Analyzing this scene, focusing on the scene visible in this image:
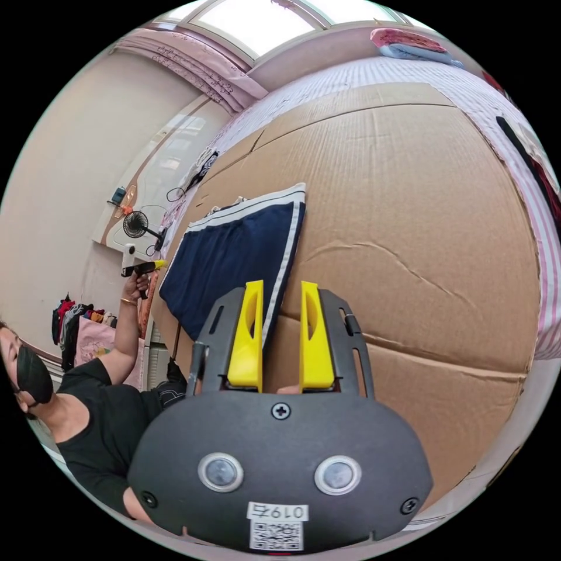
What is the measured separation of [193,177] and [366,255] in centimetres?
165.6

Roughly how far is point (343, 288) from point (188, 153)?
2564 mm

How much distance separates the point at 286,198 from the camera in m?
0.321

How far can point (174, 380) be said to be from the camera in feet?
1.843

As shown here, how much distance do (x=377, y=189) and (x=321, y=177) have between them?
13.8 centimetres

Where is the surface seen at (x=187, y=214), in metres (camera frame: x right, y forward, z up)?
(-0.640, 0.947, 0.460)

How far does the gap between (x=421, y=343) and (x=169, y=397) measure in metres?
0.762

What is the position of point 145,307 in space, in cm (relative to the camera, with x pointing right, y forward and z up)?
(-130.9, 122.7, -23.6)

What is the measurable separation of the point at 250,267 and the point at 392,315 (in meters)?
0.260

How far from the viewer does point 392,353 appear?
6.54 inches

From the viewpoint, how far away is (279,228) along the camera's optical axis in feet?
0.993

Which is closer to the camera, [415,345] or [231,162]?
[415,345]

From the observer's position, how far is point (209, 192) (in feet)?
2.628

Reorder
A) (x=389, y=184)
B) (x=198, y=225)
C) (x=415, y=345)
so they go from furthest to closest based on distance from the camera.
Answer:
1. (x=198, y=225)
2. (x=389, y=184)
3. (x=415, y=345)

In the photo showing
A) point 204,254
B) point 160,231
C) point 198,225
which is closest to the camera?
point 204,254

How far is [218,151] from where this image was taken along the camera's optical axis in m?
1.230

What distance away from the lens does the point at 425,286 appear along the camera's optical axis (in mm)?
161

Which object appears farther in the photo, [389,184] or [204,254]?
[204,254]

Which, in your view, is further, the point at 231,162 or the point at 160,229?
the point at 160,229

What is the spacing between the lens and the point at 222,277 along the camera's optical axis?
1.244 feet

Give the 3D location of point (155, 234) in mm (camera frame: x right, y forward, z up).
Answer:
(-1214, 1243, 465)

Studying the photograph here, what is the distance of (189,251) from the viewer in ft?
1.916

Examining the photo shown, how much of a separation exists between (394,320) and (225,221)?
481mm
